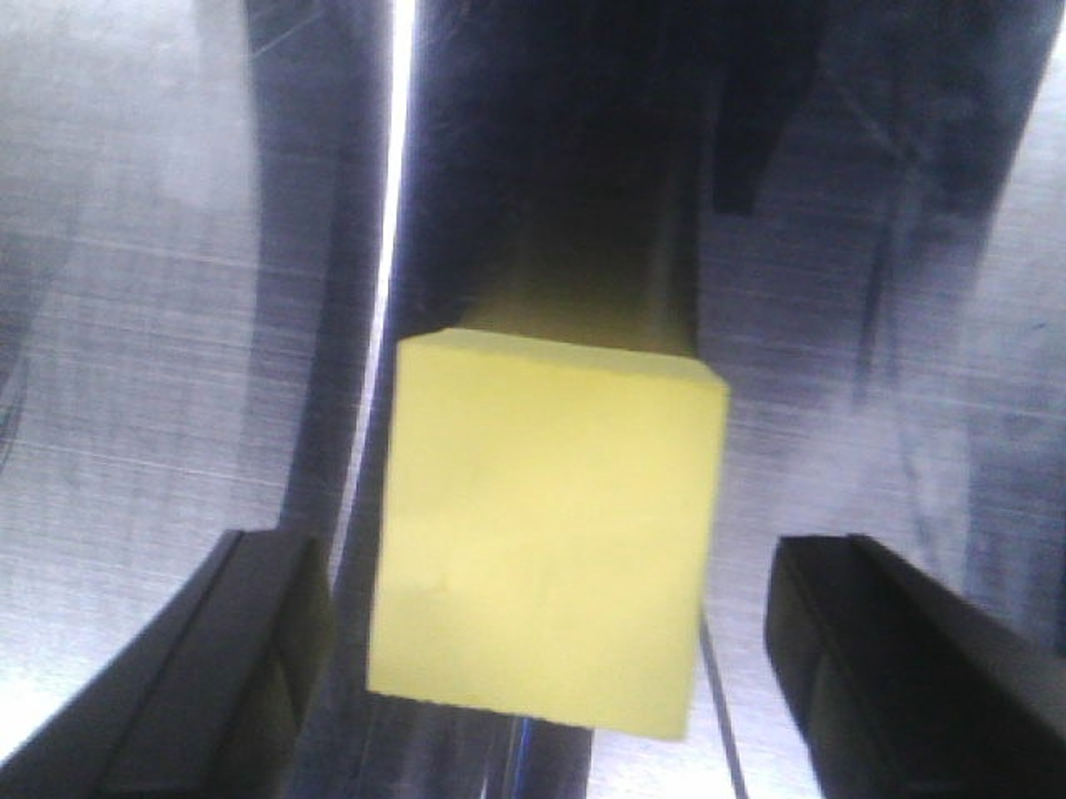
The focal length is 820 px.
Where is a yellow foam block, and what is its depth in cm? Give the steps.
Pixel: (553, 466)
Edge pixels: (385, 510), (704, 551)
Apparent span = √((704 − 385)² + (551 − 510)²) = 322 px
Actual span ≈ 5.5 cm
Distance from the camera = focal length × actual span ÷ apparent span = 820 × 5.5 ÷ 322 = 14.0 cm
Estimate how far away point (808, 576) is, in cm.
9.8
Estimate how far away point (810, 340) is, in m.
0.191
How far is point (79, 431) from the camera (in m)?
0.212
